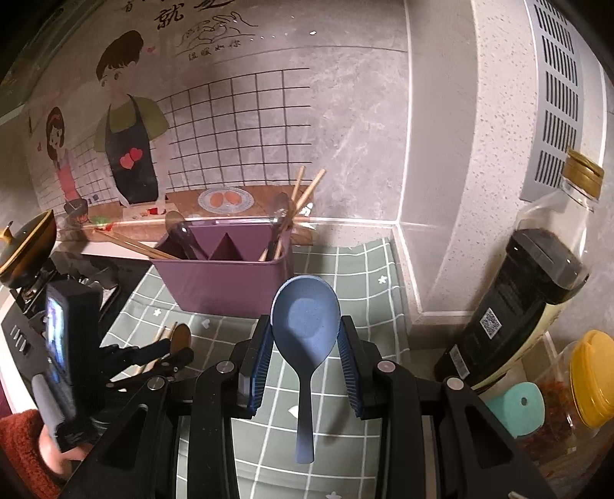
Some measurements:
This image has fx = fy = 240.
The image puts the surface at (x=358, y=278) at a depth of 35.9 cm.
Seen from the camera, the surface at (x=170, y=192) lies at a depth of 41.6 cm.
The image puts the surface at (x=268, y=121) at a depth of 31.4 cm.
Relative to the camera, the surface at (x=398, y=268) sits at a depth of 32.1 cm.
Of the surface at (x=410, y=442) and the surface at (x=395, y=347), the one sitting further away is the surface at (x=395, y=347).
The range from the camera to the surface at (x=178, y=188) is 40.9 cm.
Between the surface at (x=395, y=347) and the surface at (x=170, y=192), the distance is 48.4 cm.
